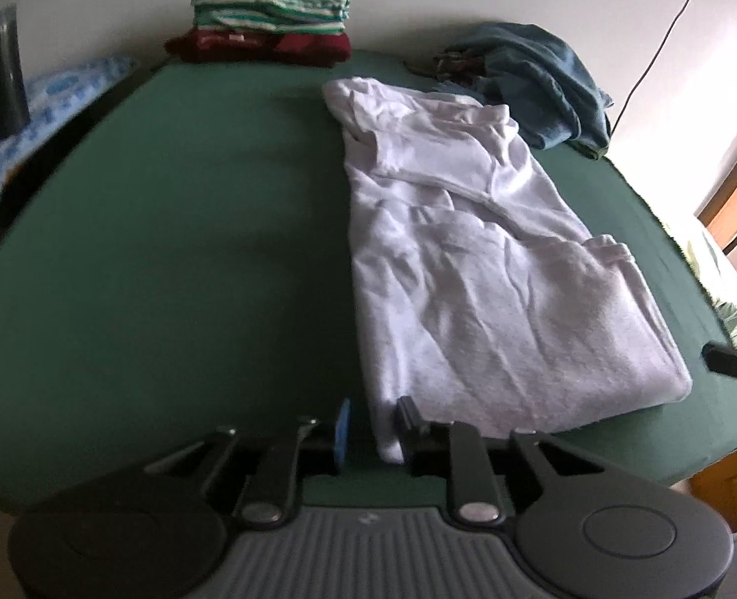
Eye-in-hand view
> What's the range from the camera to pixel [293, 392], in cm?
17.4 centimetres, roughly.
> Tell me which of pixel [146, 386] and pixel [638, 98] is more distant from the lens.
Pixel [638, 98], I'd say.
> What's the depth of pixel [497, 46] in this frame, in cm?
53.6 centimetres from the camera.
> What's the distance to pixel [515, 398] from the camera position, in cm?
Pixel [515, 398] sits about 17.3 centimetres away.
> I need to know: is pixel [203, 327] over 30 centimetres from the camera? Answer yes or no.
No.
